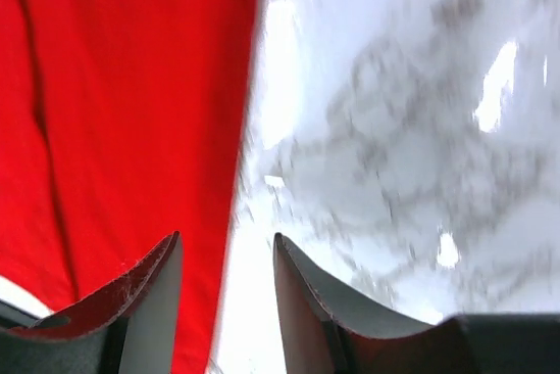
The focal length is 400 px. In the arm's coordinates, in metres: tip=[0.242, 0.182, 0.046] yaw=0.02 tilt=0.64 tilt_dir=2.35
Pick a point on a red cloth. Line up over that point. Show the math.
Red cloth: at (78, 71)
Going straight down, the gripper lands at: (263, 206)
Gap right in the picture ≈ -0.098 m
Gap up in the picture ≈ 0.053 m
Picture right, in the arm's axes = (cos(yaw), sin(yaw)) = (cos(0.02), sin(0.02)) = (1.000, 0.020)
Picture up, in the arm's axes = (-sin(yaw), cos(yaw)) = (-0.020, 1.000)
Move = gap right · picture right + gap up · picture up = -0.098 · (1.000, 0.020) + 0.053 · (-0.020, 1.000) = (-0.099, 0.051) m
Goal = tip + move = (0.242, 0.182) + (-0.099, 0.051) = (0.143, 0.233) m
Length of the move = √((-0.099)² + 0.051²) = 0.111 m
Already lined up (within 0.02 m)? 0.111 ≥ 0.02, so no
